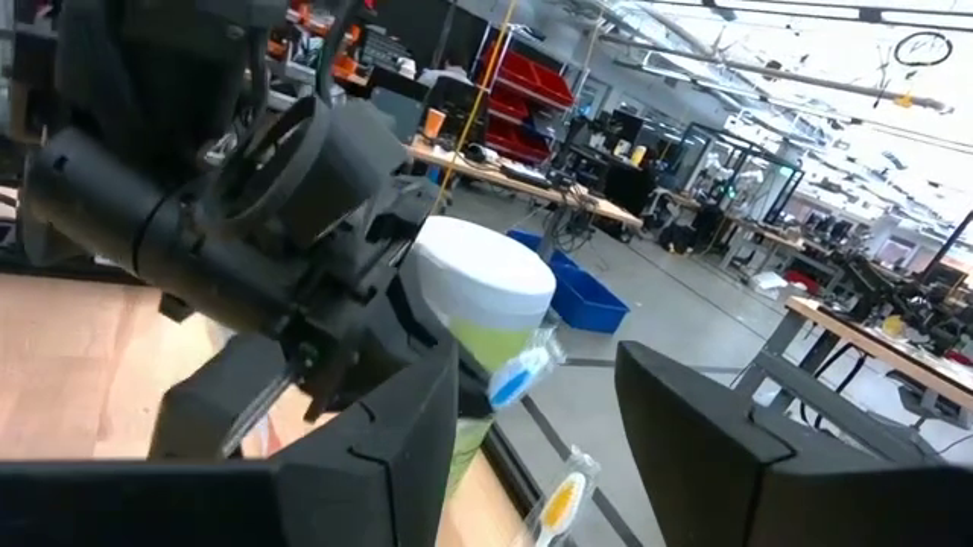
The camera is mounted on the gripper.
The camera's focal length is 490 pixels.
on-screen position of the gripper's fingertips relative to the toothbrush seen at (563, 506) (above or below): above
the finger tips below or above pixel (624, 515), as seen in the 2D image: above
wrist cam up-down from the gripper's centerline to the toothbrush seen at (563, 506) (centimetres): 13.5 down
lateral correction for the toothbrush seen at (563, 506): right
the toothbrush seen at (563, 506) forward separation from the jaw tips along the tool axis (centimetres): 9.0
